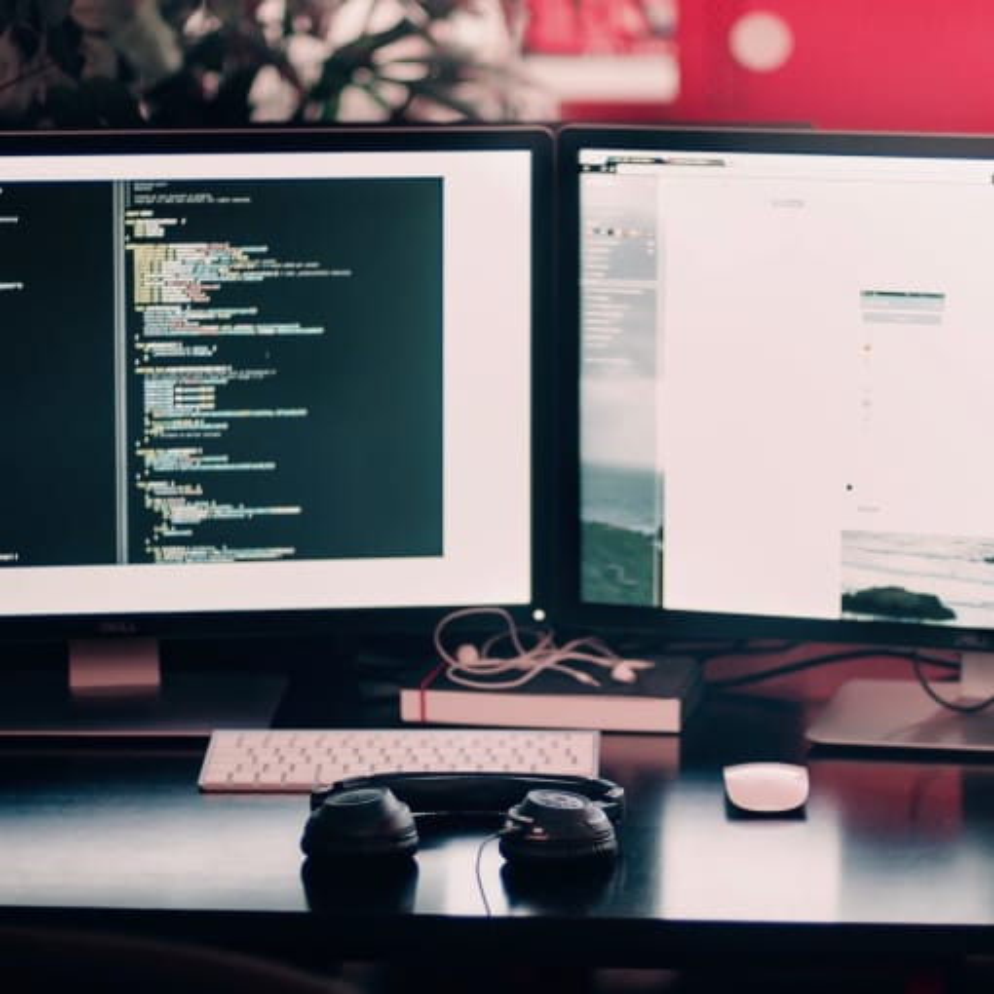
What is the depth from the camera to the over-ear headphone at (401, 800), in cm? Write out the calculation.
Edges: (307, 816), (617, 820)
True span across the line of sight ≈ 20.4 cm
Span in the image = √((617 − 307)² + (820 − 816)²) = 310 px
Focal length ≈ 3240 px
Distance = focal length × true span ÷ span in the image = 3240 × 20.4 ÷ 310 = 213.2 cm
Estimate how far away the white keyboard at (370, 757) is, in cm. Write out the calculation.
Edges: (203, 760), (599, 760)
True span across the line of sight ≈ 28.1 cm
Span in the image = 599 − 203 = 396 px
Distance = focal length × true span ÷ span in the image = 3240 × 28.1 ÷ 396 = 229.9 cm
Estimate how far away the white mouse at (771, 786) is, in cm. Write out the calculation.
Edges: (724, 789), (809, 789)
True span across the line of sight ≈ 5.9 cm
Span in the image = 809 − 724 = 85 px
Distance = focal length × true span ÷ span in the image = 3240 × 5.9 ÷ 85 = 224.9 cm
